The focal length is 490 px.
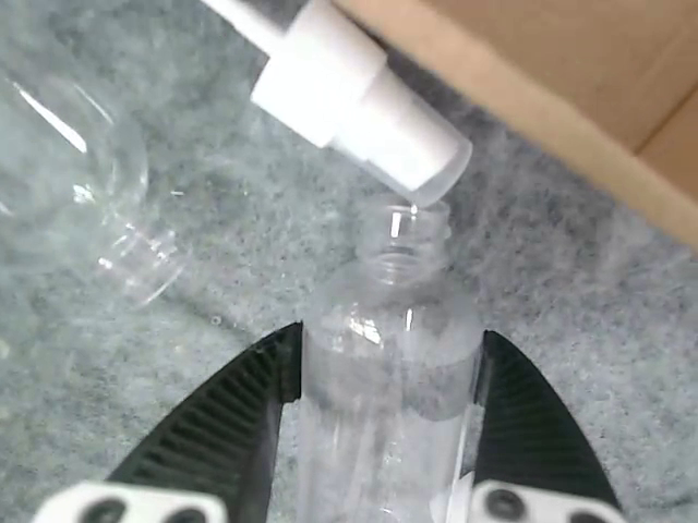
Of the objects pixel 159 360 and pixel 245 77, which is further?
pixel 159 360

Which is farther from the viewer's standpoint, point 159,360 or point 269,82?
point 159,360

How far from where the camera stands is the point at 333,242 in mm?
122

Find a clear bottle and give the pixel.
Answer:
(386, 371)

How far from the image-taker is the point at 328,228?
0.396 feet

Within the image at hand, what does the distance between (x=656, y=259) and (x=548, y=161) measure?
0.129ft

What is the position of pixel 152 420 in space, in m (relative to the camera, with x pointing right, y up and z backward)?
(-0.064, -0.049, -0.152)

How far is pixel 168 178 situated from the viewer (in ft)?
0.380

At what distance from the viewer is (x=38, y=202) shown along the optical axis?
0.120 metres

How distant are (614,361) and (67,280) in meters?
0.149

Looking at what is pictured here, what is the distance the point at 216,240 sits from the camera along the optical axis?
0.123m

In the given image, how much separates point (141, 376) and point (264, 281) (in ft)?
0.166

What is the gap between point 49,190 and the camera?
118 millimetres

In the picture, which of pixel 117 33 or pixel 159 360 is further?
pixel 159 360

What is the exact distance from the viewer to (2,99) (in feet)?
0.356

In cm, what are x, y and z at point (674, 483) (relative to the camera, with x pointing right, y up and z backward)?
(10.2, -7.2, -15.9)

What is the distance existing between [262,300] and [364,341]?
0.106 feet

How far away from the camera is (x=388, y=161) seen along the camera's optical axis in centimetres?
9.9
